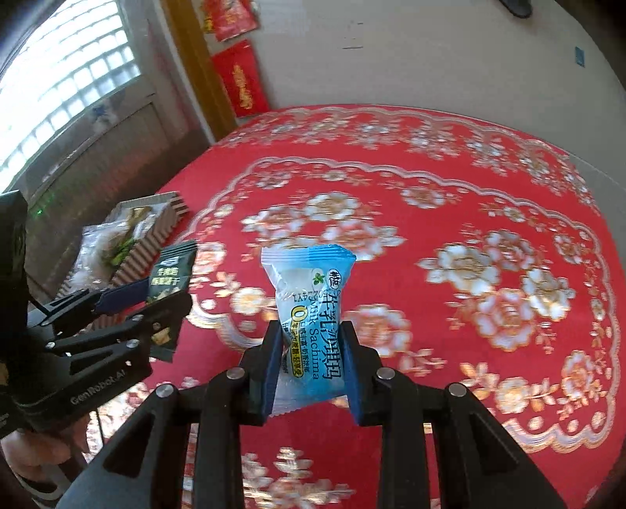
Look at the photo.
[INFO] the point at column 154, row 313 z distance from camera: 4.9 inches
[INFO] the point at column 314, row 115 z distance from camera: 19.3 inches
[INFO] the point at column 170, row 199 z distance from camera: 11.8 inches
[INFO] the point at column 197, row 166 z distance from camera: 17.8 inches
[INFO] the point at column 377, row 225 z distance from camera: 9.2 inches
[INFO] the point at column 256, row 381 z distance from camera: 2.9 inches
